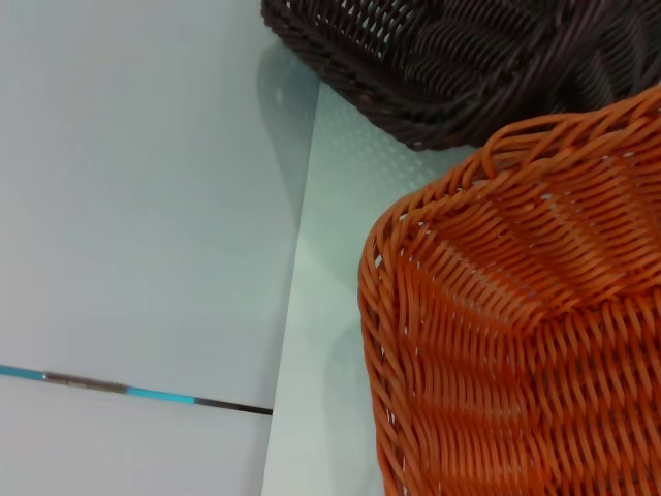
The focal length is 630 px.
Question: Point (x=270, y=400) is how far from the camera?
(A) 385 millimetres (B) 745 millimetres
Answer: A

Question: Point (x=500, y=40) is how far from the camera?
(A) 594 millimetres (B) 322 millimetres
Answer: B

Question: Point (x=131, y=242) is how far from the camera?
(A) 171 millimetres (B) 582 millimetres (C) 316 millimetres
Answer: C

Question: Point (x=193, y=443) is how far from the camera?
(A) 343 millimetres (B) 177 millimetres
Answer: A

